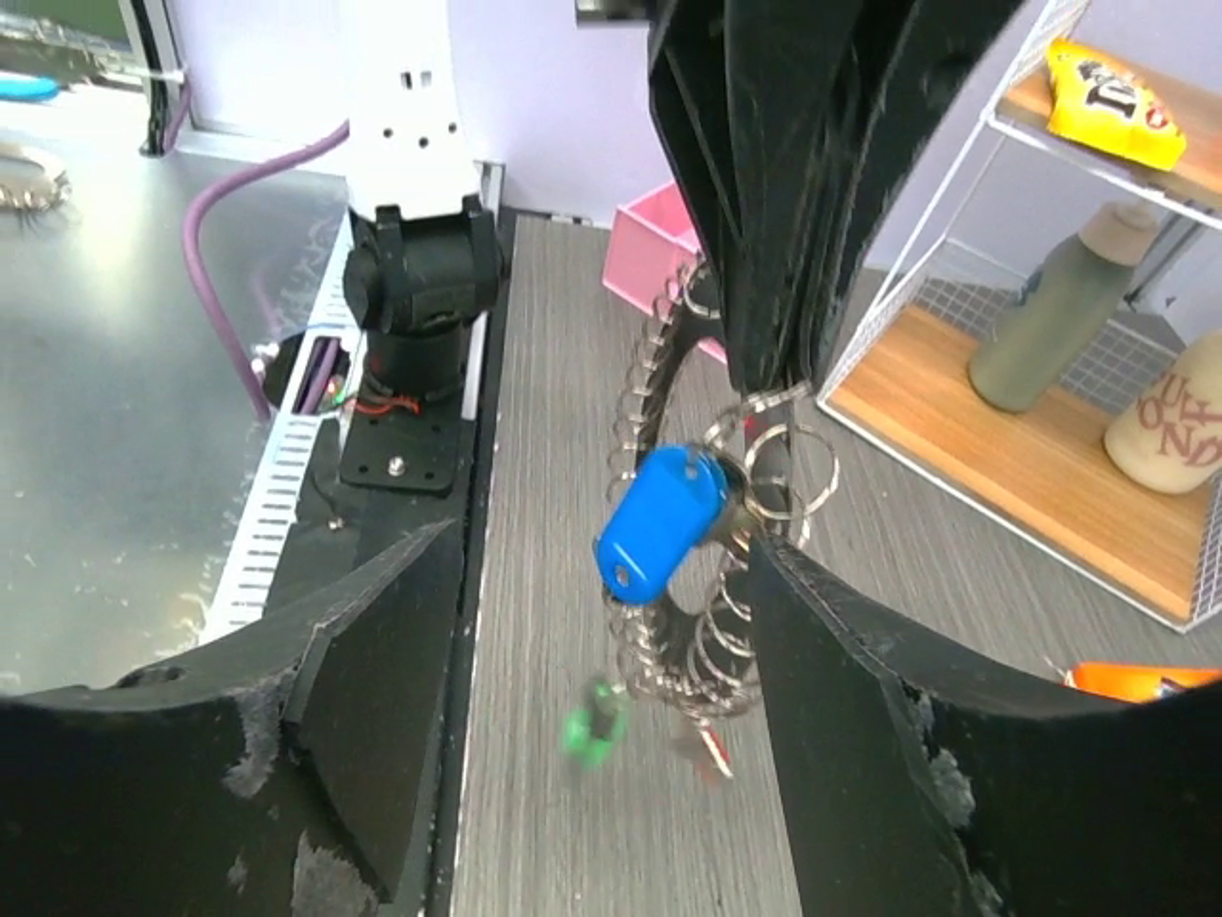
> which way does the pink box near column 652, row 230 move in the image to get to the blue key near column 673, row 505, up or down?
down
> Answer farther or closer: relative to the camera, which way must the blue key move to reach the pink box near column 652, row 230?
farther
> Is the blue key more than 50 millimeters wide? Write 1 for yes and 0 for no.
0
